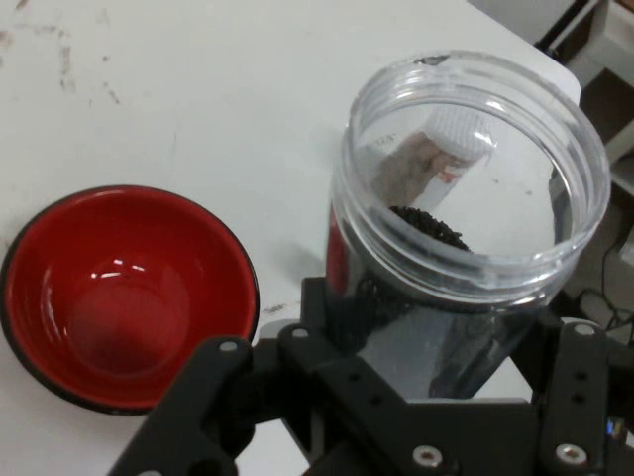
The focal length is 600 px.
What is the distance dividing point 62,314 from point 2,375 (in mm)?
50

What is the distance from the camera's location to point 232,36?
2.022 ft

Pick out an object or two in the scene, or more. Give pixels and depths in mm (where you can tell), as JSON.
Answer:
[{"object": "white table", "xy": [219, 100], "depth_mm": 564}, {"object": "red bowl", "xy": [110, 297], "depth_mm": 423}, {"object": "jar", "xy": [466, 217]}]

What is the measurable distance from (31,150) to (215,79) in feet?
0.609

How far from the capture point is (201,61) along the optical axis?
22.86 inches

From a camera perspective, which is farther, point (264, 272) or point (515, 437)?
point (264, 272)

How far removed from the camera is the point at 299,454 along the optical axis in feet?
1.413

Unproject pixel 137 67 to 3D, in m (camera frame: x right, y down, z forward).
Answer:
(-0.163, -0.153, 0.546)

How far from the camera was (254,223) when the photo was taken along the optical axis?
1.668ft

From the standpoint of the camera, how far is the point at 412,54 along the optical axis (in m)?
0.722

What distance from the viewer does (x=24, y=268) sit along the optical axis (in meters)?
0.361

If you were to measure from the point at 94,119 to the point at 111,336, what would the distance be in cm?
19.3

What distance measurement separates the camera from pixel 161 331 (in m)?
0.425

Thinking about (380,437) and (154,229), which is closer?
(380,437)

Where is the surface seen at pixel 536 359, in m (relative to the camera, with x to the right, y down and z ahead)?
(0.057, 0.032, 0.159)

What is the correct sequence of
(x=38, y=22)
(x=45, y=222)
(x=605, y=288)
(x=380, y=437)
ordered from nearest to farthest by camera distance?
(x=380, y=437) < (x=45, y=222) < (x=38, y=22) < (x=605, y=288)

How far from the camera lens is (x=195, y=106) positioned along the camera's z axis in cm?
55.0

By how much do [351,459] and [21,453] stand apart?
1.082 feet
